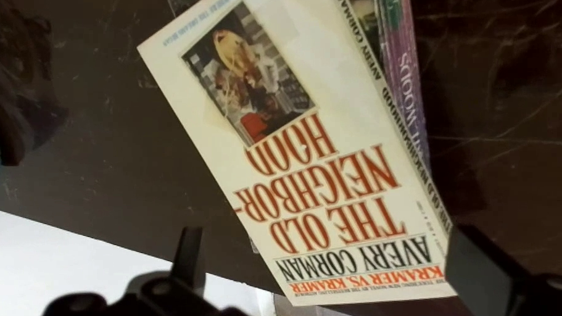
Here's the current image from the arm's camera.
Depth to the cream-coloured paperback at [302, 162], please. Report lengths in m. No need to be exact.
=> around 0.22 metres
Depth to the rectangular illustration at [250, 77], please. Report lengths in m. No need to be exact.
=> around 0.21 metres
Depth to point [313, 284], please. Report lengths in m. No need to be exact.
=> around 0.25 metres
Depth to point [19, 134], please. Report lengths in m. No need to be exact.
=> around 0.42 metres
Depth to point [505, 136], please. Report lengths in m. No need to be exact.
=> around 0.23 metres
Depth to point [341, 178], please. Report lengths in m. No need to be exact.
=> around 0.21 metres
